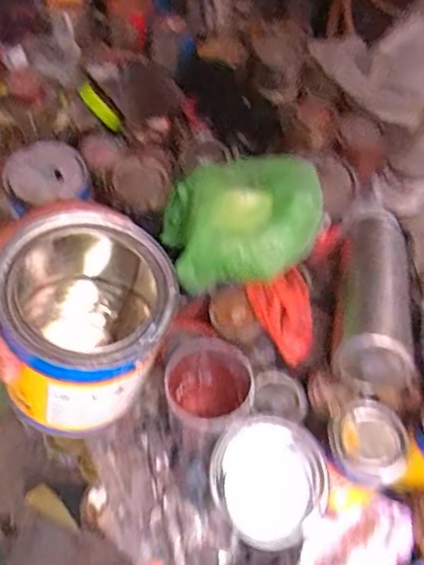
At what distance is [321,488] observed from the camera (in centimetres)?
48.3

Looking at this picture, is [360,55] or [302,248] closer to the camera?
[302,248]

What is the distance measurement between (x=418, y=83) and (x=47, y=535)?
45.83 inches

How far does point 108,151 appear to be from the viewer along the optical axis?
0.78 metres

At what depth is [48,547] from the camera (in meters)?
1.23

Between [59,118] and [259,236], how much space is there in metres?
0.39

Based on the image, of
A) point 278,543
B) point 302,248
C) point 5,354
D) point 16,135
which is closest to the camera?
point 5,354

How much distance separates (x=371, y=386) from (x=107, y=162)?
17.38 inches

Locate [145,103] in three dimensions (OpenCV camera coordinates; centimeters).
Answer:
(-9.9, -26.7, 82.7)

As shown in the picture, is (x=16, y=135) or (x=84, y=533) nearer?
(x=16, y=135)

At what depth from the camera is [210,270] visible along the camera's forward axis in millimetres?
608

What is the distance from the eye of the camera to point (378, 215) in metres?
0.70

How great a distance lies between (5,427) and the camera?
1321 millimetres

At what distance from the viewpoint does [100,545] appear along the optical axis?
4.014 feet

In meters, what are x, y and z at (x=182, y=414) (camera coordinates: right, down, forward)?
(-0.025, 0.115, 0.482)

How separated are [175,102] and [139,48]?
149 millimetres

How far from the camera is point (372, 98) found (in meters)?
0.79

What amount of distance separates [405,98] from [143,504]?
61.4cm

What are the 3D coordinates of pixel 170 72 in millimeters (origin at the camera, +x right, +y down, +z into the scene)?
(-65, -332, 872)

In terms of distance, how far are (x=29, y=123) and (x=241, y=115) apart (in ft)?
1.08

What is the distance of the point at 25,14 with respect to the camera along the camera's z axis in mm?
987

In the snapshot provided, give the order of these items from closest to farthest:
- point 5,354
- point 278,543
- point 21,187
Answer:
point 5,354, point 278,543, point 21,187
